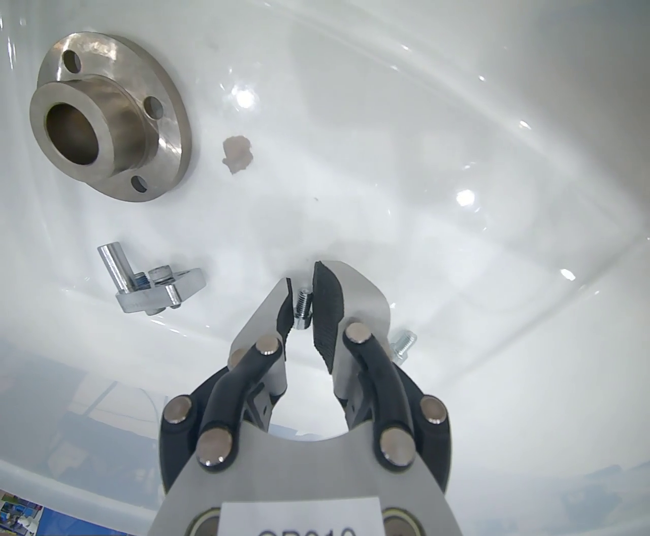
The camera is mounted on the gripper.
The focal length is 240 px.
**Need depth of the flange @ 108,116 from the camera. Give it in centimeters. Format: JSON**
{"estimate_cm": 7.7}

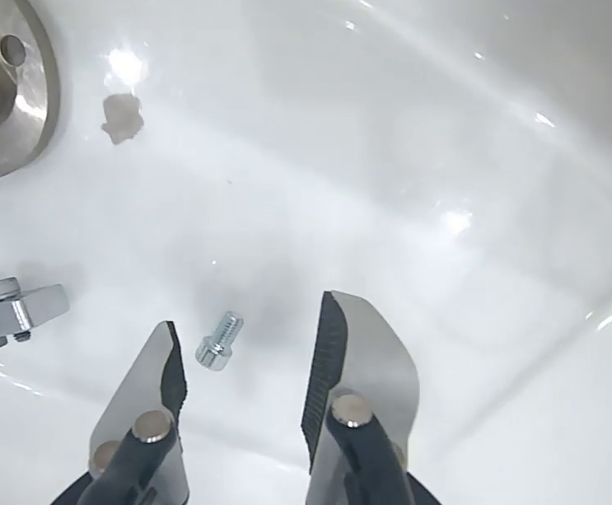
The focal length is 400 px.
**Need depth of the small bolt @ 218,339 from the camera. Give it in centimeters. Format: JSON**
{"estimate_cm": 15.3}

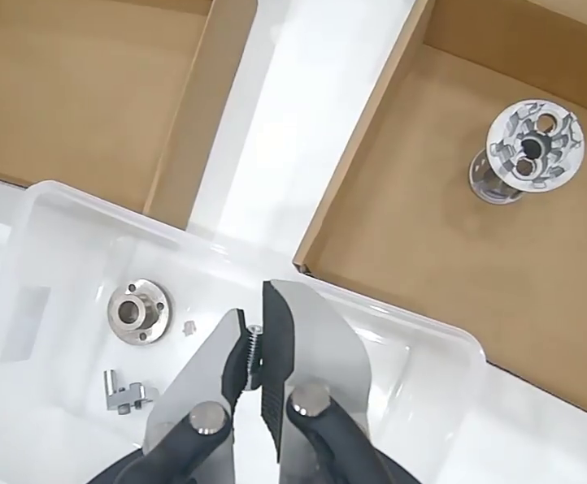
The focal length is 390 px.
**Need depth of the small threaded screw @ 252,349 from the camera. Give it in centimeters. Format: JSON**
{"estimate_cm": 11.7}

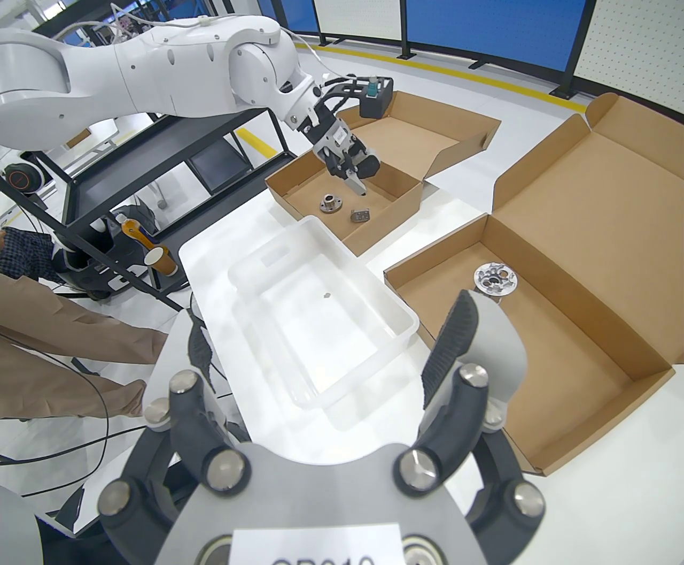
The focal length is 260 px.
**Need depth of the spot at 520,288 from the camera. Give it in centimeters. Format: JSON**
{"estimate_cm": 41.4}

